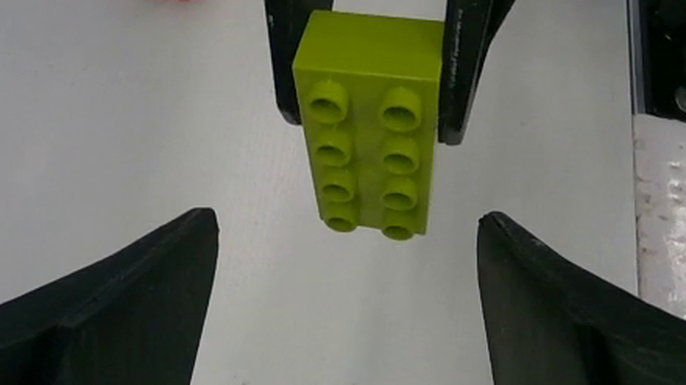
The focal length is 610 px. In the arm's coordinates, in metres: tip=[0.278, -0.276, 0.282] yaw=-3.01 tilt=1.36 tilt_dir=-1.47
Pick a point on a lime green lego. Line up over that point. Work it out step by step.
Lime green lego: pixel (365, 67)
Going straight down, the gripper lands at: (296, 370)
Offset right in the image ≈ 0.001 m
Offset up in the image ≈ 0.021 m
Image right, in the arm's axes = (cos(yaw), sin(yaw)) = (cos(-3.01), sin(-3.01)) = (-0.991, -0.131)
Image up, in the arm's axes = (-sin(yaw), cos(yaw)) = (0.131, -0.991)
Move = offset right × image right + offset up × image up = 0.001 × (-0.991, -0.131) + 0.021 × (0.131, -0.991) = (0.002, -0.021) m
Target = tip + move = (0.278, -0.276) + (0.002, -0.021) = (0.280, -0.297) m
Length of the move = √(0.002² + (-0.021)²) = 0.021 m
Lined up before moving (within 0.02 m)? 0.021 ≥ 0.02, so no
